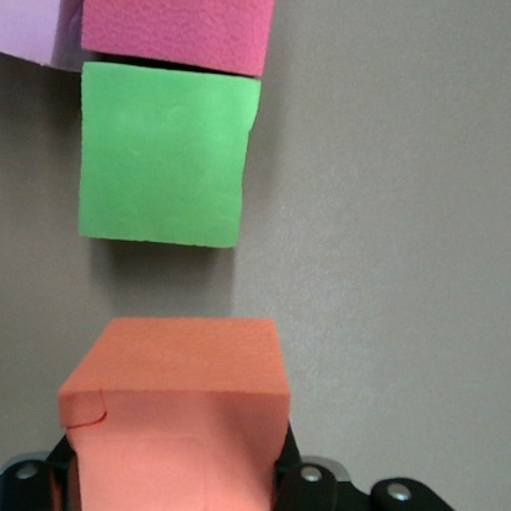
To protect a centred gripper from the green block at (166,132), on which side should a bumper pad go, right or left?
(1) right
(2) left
(2) left
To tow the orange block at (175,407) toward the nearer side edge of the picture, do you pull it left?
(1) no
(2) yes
(2) yes
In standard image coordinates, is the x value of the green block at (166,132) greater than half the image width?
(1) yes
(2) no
(2) no
